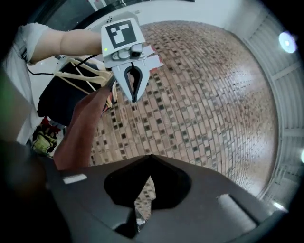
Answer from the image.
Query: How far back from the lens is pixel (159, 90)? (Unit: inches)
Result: 26.0 in
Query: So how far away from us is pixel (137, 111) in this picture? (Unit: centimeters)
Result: 66.9 cm
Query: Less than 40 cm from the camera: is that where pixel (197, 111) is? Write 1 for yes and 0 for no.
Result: 0
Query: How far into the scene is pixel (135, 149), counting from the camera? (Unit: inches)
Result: 25.3 in
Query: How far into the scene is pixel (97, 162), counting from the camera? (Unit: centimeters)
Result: 68.0 cm
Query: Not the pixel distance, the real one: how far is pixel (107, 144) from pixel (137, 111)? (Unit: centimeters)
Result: 48.6 cm
